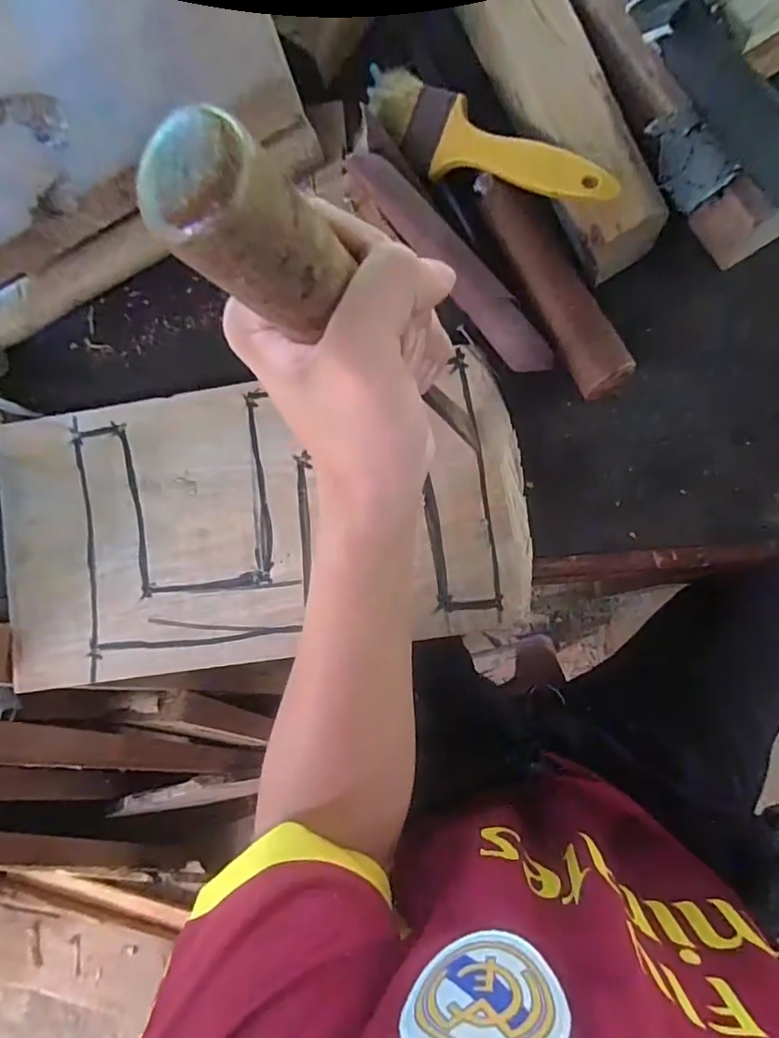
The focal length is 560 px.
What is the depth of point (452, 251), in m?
0.327
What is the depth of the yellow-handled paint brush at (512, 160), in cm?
32.8
